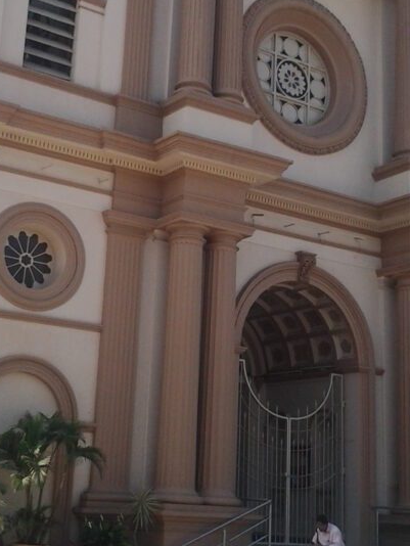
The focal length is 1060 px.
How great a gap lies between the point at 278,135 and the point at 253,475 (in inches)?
256

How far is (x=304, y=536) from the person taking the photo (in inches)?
817

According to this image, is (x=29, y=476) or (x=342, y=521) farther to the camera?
(x=342, y=521)

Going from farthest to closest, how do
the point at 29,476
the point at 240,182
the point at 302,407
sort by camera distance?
1. the point at 302,407
2. the point at 240,182
3. the point at 29,476

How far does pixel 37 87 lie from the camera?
57.3ft

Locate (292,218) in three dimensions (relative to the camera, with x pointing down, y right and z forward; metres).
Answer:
(-1.03, 1.66, 20.07)

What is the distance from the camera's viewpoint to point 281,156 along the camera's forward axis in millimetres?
20151

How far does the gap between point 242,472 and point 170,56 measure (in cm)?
797

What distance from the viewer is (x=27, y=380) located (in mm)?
16491

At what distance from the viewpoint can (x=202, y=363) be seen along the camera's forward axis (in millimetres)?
17631

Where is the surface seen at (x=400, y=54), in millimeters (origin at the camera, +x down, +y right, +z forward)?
(-4559, 4082, 21994)

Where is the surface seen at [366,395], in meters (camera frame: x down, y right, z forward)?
(2.32, 3.07, 20.35)

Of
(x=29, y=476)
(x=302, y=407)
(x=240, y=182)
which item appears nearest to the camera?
(x=29, y=476)

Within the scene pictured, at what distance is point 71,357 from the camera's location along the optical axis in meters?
16.9

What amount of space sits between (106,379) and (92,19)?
6.32 metres

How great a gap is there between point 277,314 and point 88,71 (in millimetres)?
6596

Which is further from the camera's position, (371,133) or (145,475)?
(371,133)

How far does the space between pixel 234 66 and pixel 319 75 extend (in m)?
3.73

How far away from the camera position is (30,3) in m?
18.0

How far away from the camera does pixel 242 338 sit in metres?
23.2

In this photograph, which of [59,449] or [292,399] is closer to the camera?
[59,449]

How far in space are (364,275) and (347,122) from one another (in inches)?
125

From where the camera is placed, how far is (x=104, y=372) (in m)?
17.1
